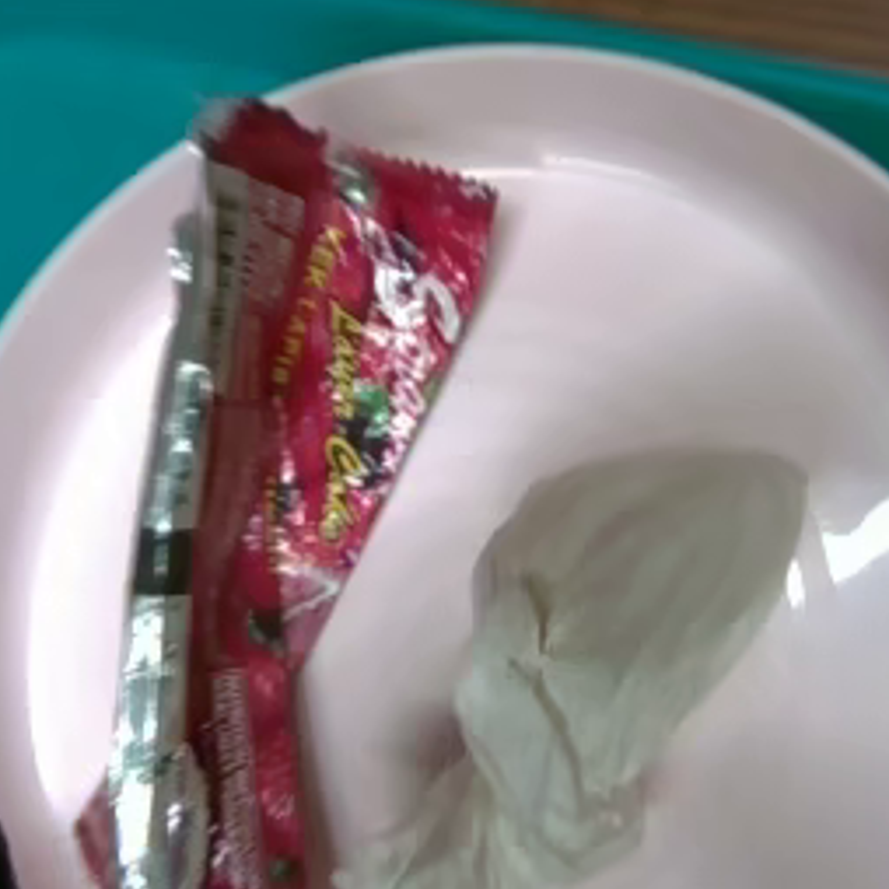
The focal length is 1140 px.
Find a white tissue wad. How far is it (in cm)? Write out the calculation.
Position in the image: (600, 680)
Opposite edges: (474, 634), (666, 748)
Span in pixels = √((666 - 474)² + (748 - 634)²) = 223 px
Actual span ≈ 3.5 cm
Depth = focal length × actual span / span in pixels = 1140 × 3.5 / 223 = 17.9 cm
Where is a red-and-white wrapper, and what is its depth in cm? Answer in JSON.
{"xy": [257, 540], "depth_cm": 18.0}
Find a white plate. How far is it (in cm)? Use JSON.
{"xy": [859, 365], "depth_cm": 16.8}
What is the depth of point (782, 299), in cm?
17.2
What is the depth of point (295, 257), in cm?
17.2
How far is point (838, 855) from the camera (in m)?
0.167
